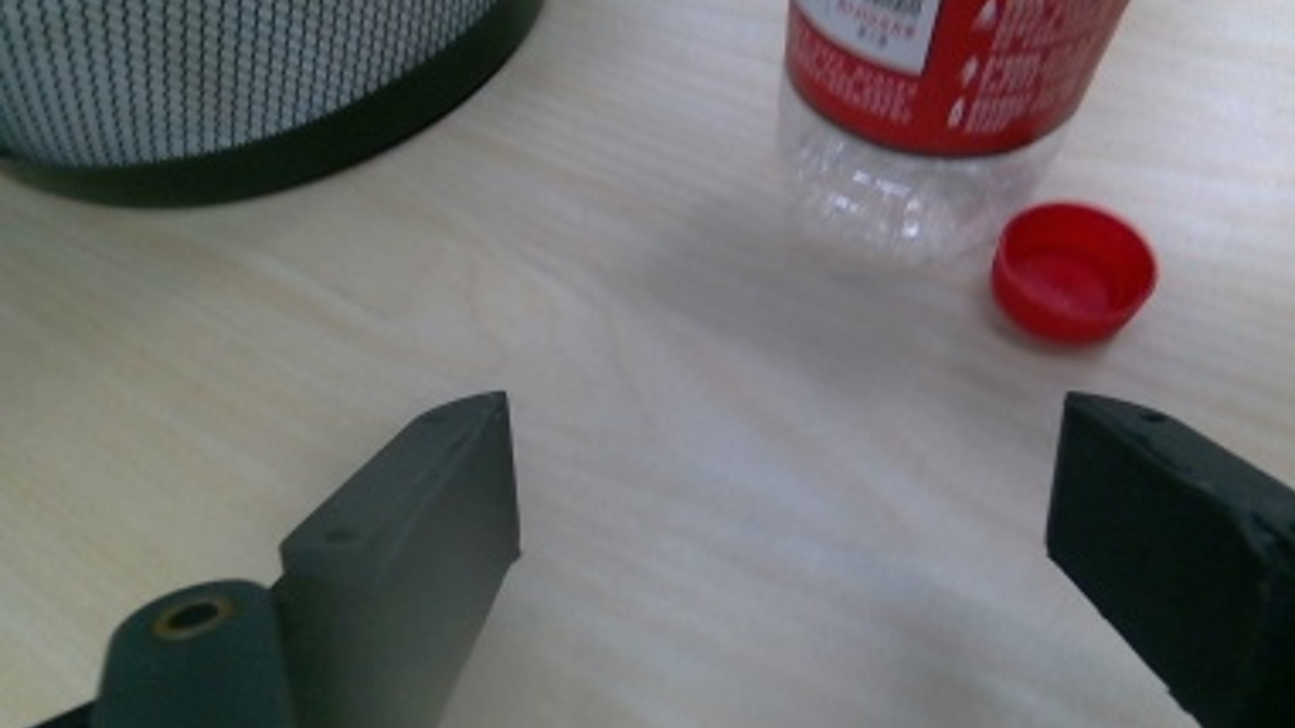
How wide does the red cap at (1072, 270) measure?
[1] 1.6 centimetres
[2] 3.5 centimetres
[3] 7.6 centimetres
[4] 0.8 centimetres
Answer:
2
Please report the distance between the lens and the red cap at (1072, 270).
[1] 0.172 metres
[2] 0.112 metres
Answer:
1
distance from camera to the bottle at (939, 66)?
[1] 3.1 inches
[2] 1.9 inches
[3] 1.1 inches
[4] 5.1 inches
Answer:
4
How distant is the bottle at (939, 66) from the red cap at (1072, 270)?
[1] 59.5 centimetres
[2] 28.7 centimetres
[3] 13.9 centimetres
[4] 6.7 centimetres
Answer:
4
